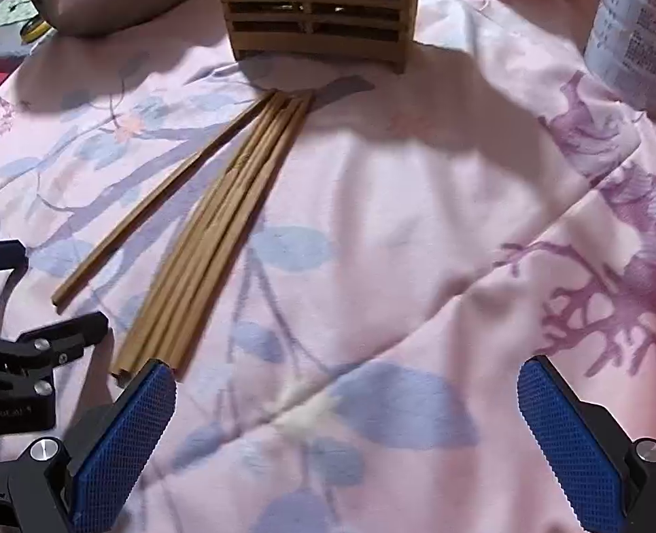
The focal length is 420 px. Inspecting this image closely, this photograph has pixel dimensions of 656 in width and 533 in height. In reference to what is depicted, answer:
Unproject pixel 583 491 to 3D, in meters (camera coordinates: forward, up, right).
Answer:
(0.069, -0.050, 0.054)

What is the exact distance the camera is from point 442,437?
0.16 m

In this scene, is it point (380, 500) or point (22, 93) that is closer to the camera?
point (380, 500)

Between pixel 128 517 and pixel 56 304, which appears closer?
pixel 128 517

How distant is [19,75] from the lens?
1.121 feet

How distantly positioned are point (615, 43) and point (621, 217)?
0.16 metres

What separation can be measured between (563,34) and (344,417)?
0.38 metres

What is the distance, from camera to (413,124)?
0.823 feet

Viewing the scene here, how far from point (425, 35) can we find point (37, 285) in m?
0.34

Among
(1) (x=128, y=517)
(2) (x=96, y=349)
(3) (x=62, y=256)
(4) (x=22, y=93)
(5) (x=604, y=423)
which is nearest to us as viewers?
(5) (x=604, y=423)

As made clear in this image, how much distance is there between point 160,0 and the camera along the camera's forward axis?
355 millimetres

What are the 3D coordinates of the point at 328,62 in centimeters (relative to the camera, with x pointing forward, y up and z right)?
(29.2, 15.4, -0.1)

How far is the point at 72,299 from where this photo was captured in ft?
0.67

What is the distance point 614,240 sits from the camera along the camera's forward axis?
0.20m

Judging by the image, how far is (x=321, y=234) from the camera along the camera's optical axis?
0.21 m

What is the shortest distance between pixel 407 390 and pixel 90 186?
233 millimetres

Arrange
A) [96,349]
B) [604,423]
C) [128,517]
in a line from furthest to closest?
[96,349] > [128,517] > [604,423]

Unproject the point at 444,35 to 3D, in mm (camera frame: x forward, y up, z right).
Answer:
(301, 193, 96)

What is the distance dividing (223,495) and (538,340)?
15.4cm

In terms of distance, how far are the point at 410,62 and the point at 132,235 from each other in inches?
9.05

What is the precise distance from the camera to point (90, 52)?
1.142ft

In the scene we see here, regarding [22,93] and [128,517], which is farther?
[22,93]

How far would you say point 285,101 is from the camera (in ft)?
0.89
